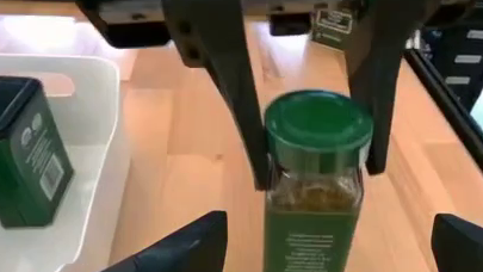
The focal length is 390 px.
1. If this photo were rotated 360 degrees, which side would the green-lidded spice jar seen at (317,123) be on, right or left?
right
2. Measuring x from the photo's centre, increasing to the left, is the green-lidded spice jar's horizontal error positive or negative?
negative
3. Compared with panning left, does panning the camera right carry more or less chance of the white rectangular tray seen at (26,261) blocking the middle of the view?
less
